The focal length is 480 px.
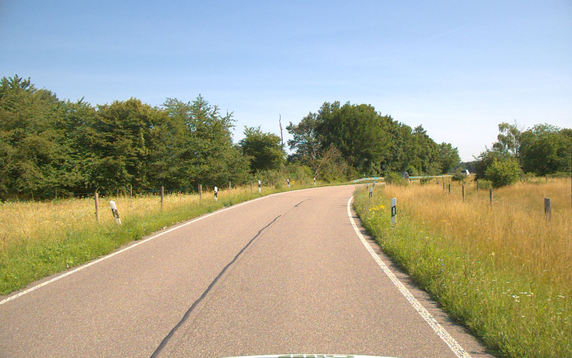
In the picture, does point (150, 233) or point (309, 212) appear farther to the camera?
point (309, 212)

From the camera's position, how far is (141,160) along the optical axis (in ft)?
160

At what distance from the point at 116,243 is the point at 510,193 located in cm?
3561

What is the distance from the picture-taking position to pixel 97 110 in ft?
167

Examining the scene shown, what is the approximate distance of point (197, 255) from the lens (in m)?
9.45

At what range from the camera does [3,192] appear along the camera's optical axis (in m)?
43.4

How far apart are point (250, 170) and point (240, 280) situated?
51375 mm

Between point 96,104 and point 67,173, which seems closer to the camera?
point 67,173

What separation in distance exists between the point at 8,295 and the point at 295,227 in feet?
28.1

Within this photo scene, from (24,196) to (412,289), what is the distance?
1783 inches

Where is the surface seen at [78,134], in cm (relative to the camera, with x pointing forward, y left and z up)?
(4788, 2113, 390)

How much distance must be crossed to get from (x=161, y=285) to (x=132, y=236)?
5.57 metres

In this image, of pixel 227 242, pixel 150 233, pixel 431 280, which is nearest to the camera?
pixel 431 280

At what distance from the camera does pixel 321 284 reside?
271 inches

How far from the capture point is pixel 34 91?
149ft

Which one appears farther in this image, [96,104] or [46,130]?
[96,104]

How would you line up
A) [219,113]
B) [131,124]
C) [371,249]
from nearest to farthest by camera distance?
[371,249] < [131,124] < [219,113]

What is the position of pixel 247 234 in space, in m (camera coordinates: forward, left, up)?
(12.54, 1.14, -1.46)

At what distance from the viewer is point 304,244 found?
35.7 ft

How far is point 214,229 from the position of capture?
550 inches

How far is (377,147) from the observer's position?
7817 centimetres

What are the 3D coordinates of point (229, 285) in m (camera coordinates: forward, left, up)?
(6.78, 0.86, -1.46)

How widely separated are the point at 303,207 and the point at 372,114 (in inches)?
2310
